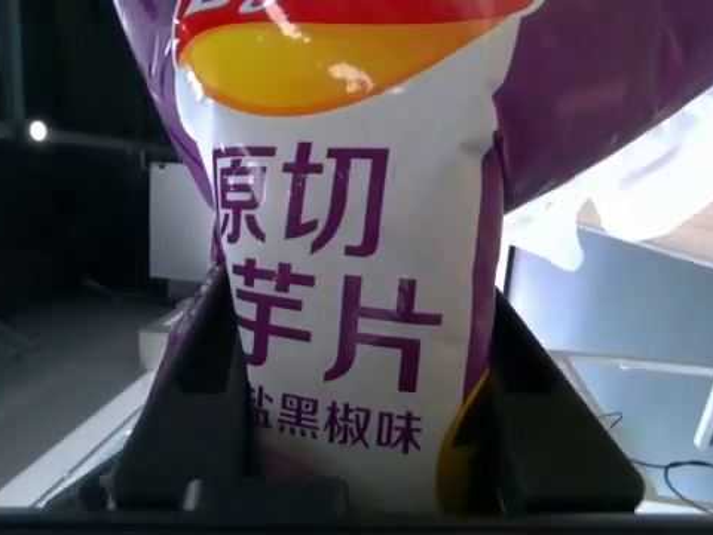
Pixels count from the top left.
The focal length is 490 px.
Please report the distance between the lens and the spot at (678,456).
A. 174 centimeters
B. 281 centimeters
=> A
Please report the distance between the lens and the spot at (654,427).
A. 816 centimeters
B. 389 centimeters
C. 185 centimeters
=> C
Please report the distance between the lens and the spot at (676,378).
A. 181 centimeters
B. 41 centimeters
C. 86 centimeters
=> A
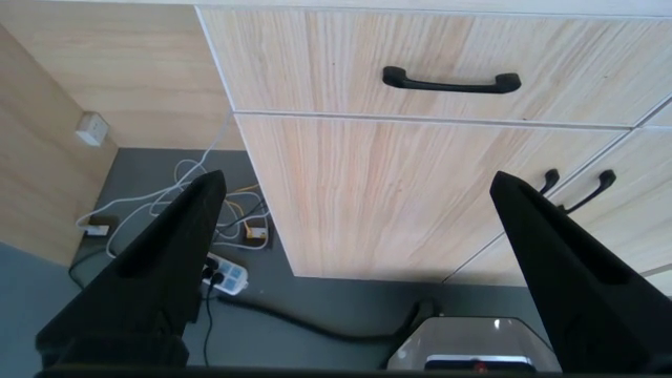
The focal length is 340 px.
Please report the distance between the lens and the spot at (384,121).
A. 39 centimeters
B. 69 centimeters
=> A
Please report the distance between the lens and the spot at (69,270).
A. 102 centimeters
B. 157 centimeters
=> A
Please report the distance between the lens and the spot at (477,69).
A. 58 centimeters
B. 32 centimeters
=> B
